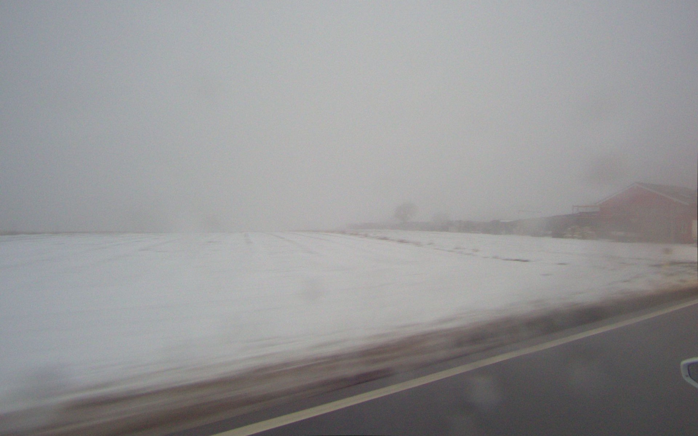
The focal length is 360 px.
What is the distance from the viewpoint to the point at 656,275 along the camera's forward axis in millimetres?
9428

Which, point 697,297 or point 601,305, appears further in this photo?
point 697,297

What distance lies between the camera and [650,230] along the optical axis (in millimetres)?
43837

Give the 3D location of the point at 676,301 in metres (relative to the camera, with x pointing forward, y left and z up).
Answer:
(6.87, -6.23, -1.49)

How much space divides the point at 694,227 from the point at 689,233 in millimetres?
683

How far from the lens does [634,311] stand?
6.16m

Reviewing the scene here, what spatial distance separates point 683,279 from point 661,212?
44035 mm

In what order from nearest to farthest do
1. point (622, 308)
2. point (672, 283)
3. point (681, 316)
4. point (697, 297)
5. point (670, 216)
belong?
point (681, 316) → point (622, 308) → point (697, 297) → point (672, 283) → point (670, 216)

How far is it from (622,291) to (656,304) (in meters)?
0.67

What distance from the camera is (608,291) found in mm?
7322

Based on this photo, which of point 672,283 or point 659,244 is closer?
point 672,283

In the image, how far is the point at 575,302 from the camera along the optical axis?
6.42m

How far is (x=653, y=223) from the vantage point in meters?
43.4

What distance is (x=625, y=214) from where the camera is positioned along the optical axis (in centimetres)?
4676

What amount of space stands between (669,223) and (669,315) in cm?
4834

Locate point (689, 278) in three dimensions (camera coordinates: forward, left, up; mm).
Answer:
(9488, -8943, -1478)

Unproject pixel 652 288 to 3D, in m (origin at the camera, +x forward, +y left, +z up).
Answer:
(8.06, -6.77, -1.46)

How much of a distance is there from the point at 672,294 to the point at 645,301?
1521mm

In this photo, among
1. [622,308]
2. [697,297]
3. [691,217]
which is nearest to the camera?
[622,308]

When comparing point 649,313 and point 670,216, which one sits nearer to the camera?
point 649,313

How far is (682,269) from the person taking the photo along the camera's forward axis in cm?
1114

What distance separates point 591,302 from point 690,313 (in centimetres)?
136

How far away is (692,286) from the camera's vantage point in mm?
8540
